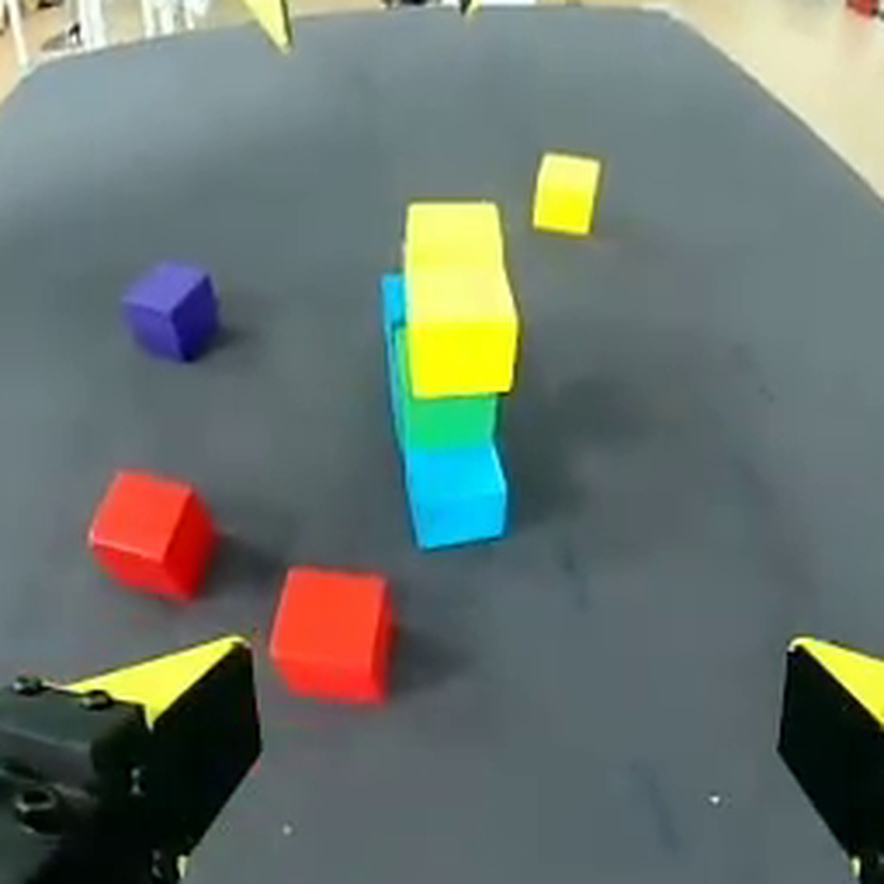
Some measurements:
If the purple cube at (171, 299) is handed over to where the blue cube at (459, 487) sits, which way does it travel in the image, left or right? right
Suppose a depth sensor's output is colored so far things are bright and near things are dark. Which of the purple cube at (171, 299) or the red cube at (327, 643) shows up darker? the red cube
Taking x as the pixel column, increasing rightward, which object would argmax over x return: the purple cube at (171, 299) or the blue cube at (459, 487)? the blue cube
